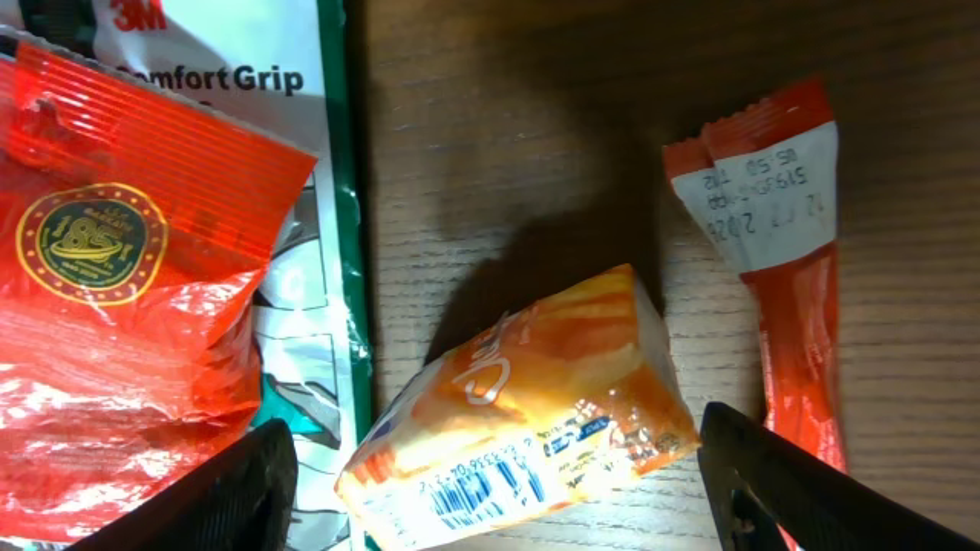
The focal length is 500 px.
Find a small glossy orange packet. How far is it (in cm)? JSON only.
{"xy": [539, 418], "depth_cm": 9.3}
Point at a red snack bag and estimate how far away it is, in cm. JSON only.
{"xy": [150, 190], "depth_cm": 10.4}
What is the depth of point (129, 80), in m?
0.106
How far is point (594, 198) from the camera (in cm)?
12.6
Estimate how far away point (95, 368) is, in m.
0.116
